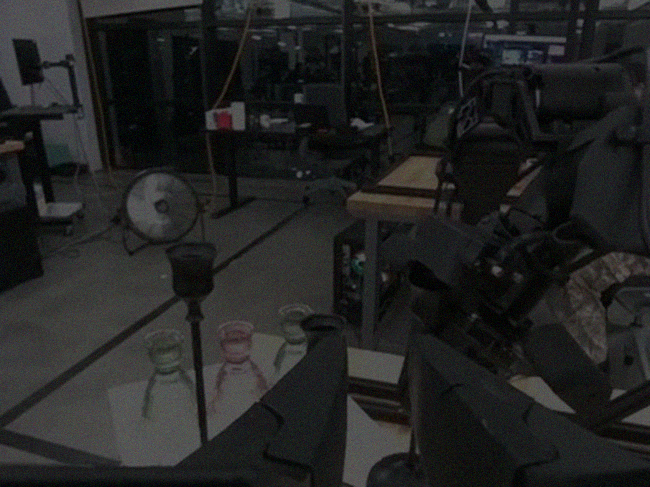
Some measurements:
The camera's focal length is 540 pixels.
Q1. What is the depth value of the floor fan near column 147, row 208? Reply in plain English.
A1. In this image, the depth of the floor fan near column 147, row 208 is roughly 3.70 meters.

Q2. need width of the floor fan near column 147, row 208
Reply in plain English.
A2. Edge to edge, the floor fan near column 147, row 208 spans 0.52 meters.

